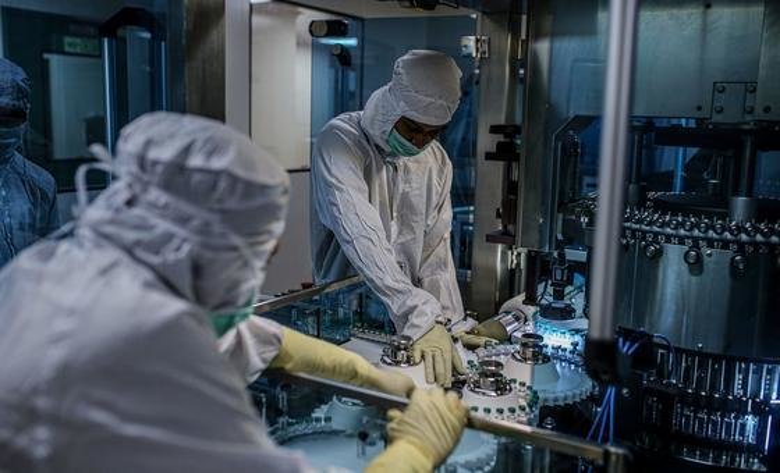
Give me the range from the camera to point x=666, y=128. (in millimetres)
Approximately 2496 mm.
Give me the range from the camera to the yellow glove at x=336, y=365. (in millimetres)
Approximately 2351 mm.
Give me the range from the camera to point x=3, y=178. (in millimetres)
Approximately 3368 mm.
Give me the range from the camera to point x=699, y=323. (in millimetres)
Approximately 2312 mm.
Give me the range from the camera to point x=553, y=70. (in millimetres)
Approximately 2782 mm.
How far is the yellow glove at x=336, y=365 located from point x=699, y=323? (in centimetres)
Looks like 76.1 cm.
